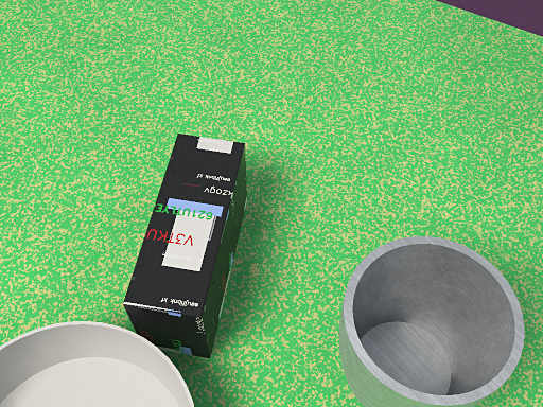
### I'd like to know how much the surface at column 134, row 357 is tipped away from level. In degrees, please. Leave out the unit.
78

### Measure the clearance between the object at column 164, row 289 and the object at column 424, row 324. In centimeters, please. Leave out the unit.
6

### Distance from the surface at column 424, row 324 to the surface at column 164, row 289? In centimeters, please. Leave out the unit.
14

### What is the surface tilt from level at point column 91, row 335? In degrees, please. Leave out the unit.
84

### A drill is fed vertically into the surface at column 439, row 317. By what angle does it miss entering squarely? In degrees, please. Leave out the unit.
78

